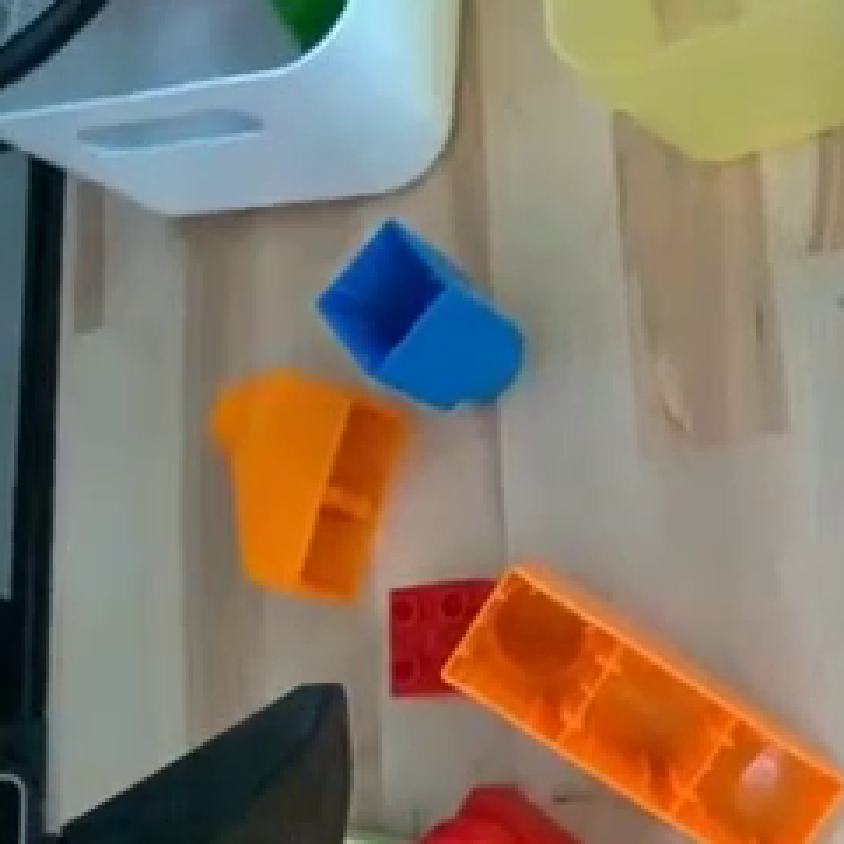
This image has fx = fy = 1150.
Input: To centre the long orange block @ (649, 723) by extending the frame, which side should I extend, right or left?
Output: right
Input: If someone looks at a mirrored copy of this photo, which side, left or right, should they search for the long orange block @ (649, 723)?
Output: left
